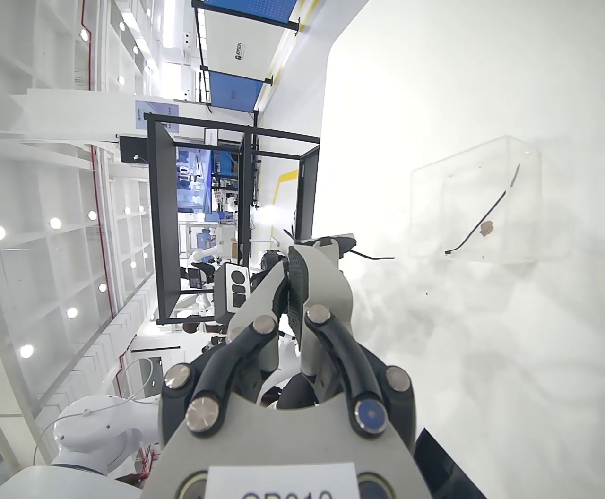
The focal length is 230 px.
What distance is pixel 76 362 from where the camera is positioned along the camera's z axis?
2.697 meters

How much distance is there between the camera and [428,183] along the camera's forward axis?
0.265m

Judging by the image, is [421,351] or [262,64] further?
[262,64]

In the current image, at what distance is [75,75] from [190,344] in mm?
4182

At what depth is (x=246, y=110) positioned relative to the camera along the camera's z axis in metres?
3.462

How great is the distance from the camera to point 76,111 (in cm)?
223.7

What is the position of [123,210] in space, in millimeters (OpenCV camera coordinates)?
(-2948, -624, 3780)

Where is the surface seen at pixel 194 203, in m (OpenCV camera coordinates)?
(-1.678, -0.715, 3.743)

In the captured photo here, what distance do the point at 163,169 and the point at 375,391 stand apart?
95.7 cm

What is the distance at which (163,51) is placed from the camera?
390.6cm

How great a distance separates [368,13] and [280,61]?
300.0 cm

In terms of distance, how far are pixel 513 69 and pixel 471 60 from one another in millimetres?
52

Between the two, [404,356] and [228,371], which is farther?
[404,356]

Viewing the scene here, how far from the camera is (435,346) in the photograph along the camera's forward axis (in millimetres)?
256

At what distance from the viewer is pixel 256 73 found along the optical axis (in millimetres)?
2791

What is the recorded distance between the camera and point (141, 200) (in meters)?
4.189

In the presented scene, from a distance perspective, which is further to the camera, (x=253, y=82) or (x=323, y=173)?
(x=253, y=82)

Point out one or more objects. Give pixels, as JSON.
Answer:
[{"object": "clear box", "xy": [473, 156]}]
